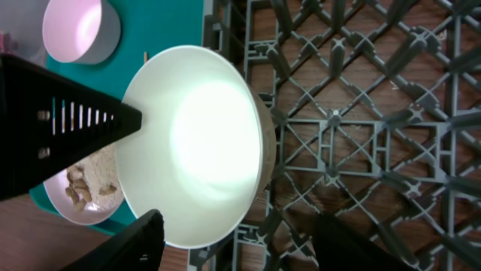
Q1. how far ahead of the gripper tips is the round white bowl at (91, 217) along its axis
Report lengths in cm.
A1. 20.5 cm

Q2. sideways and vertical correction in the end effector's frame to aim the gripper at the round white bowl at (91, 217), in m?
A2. Left by 0.222 m, then down by 0.192 m

